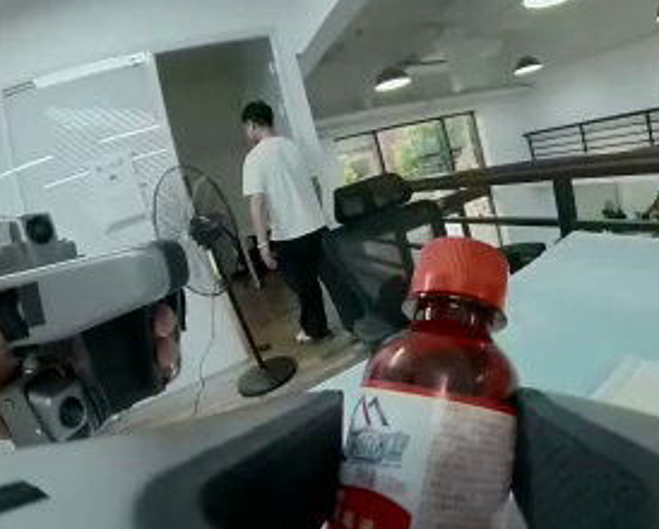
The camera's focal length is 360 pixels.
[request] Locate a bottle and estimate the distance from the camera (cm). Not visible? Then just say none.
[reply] [424, 467], 9 cm
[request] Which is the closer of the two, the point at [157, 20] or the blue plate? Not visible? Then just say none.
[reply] none
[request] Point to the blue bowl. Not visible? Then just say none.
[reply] none
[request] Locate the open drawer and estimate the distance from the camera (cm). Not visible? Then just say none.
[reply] none
